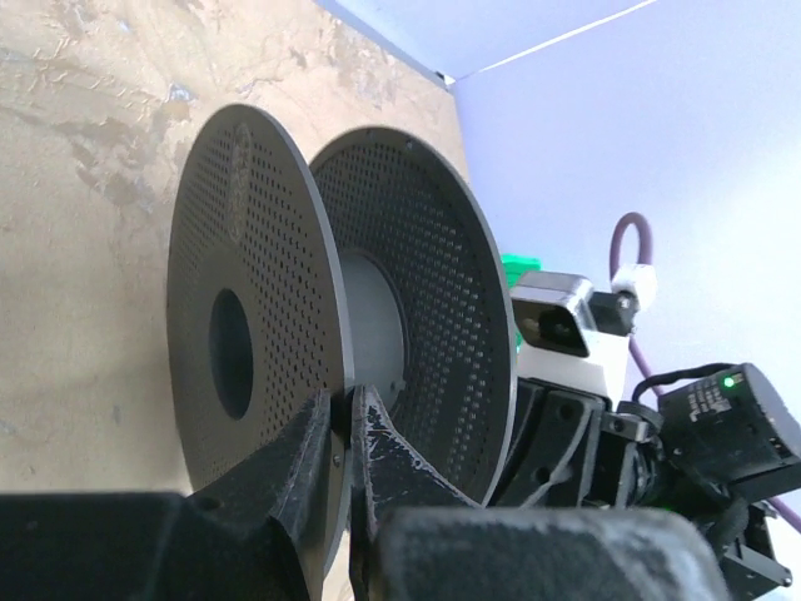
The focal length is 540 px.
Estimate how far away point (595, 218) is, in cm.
77.3
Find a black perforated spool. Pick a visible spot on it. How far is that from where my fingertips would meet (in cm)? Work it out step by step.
Where the fingertips would meet: pixel (345, 396), depth ≈ 14.8 cm
Black perforated spool: pixel (407, 222), depth ≈ 21.0 cm
Forward = object depth - fingertip depth = 21.0 - 14.8 = 6.2 cm
Right of the fingertips ≈ 2.1 cm
Down from the fingertips ≈ -5.7 cm
Distance = √(forward² + right² + down²) = √(6.2² + 2.1² + (-5.7)²) = 8.7 cm
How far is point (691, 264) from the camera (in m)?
0.715
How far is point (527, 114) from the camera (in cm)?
81.3
